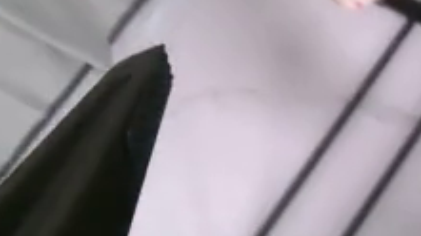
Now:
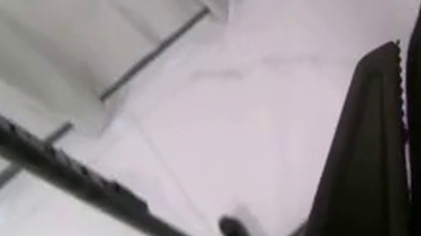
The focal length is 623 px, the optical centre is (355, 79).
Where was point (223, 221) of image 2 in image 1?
out of view
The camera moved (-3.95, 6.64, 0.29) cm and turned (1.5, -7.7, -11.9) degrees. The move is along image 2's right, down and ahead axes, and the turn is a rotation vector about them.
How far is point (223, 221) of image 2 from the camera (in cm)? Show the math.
Same point in image 1: out of view, so can't triangulate
Estimated depth ≈ 120.2 cm
